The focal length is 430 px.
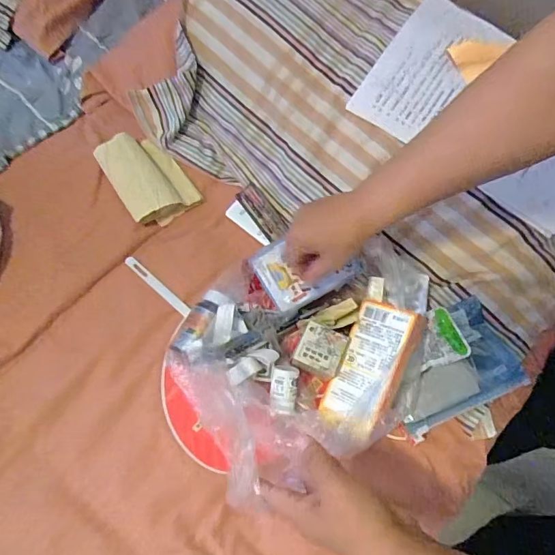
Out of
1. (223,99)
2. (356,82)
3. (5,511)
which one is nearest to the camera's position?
(5,511)

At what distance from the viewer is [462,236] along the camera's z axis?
54.1cm

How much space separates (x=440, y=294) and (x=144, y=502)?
1.407 feet

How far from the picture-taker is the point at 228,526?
480 millimetres

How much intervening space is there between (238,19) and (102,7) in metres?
0.28

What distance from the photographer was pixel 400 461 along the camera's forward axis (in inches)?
19.96

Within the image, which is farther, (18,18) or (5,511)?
(18,18)

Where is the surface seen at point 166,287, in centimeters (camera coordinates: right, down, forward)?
(-14.9, 1.3, 58.4)

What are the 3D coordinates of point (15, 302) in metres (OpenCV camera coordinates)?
(-0.342, 0.032, 0.564)

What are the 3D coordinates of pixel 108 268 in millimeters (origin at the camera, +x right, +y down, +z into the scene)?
(-232, -12, 596)

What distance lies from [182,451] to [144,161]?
0.40 m

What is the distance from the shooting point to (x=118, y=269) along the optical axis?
1.926ft

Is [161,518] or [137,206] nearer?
[161,518]

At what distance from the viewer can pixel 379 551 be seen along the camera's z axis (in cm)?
29.5

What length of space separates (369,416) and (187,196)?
38.7cm

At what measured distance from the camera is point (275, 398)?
1.632ft

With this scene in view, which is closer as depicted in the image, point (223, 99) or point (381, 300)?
point (381, 300)

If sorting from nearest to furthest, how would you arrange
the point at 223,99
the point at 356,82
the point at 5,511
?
the point at 5,511
the point at 356,82
the point at 223,99

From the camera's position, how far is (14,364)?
53.9cm

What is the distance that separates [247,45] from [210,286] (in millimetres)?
340

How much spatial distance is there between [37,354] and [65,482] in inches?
6.21

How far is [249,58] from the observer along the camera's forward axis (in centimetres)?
60.5

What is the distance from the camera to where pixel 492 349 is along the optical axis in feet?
1.76
